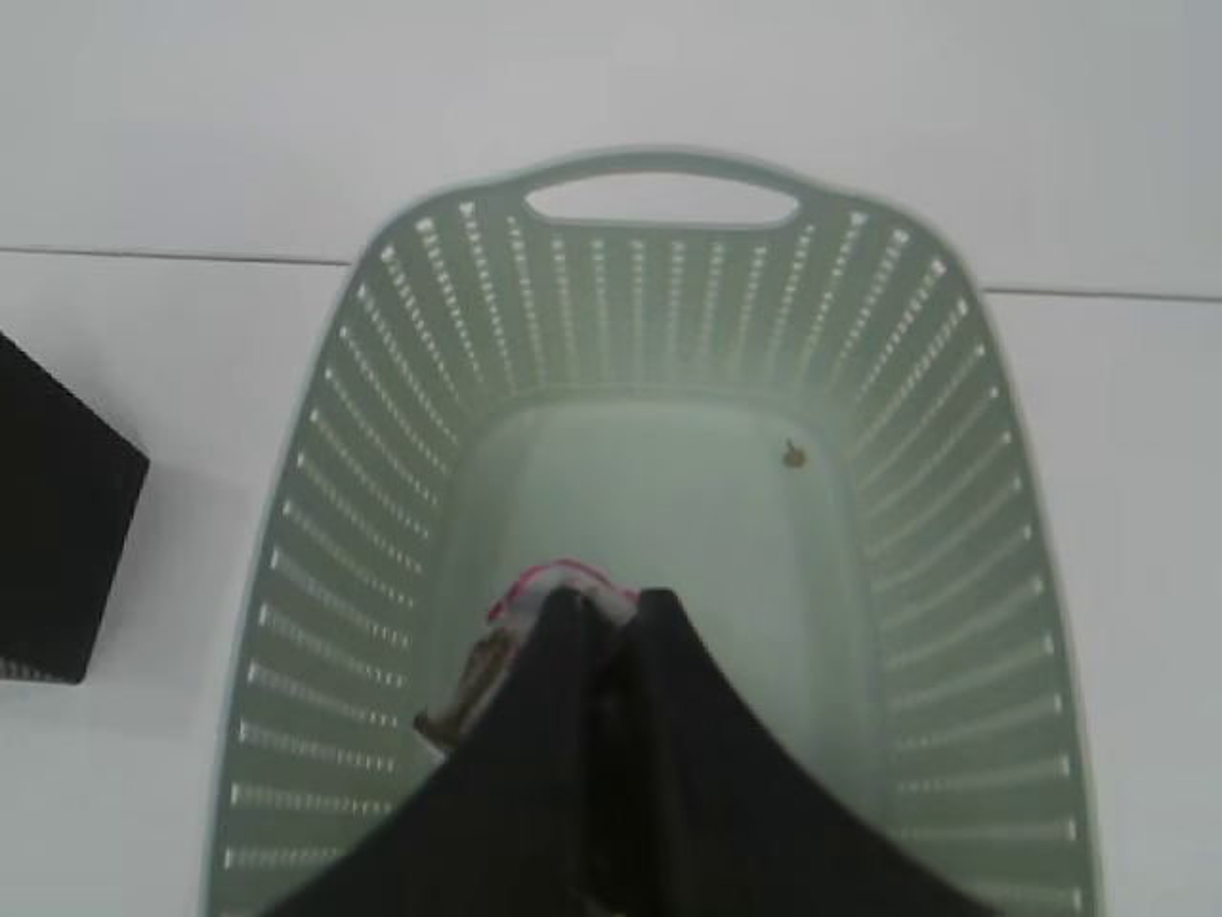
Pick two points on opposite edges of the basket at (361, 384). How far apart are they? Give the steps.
True size ≈ 15.8 cm
Edges: (260, 533), (1047, 533)
Size in the image = 1047 - 260 = 787 px
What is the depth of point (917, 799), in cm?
22.7
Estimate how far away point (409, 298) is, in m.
0.238
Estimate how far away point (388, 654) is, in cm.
24.6
